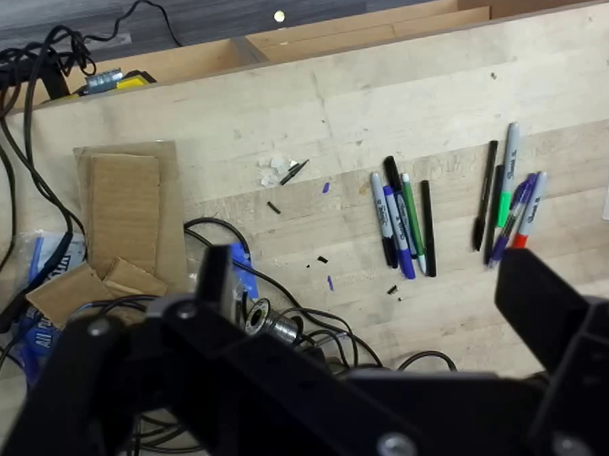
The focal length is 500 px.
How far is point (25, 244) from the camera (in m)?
0.563
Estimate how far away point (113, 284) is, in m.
0.558
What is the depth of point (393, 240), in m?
0.628
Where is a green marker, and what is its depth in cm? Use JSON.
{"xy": [407, 184], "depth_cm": 60.3}
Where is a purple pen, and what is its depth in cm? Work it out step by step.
Position in the image: (524, 190)
Opposite edges: (493, 267), (530, 174)
Span in the image = sqrt((530 - 493)^2 + (267 - 174)^2) = 100 px
Real span: about 13.1 cm
Distance = focal length * real span / span in the image = 500 * 13.1 / 100 = 65.5 cm
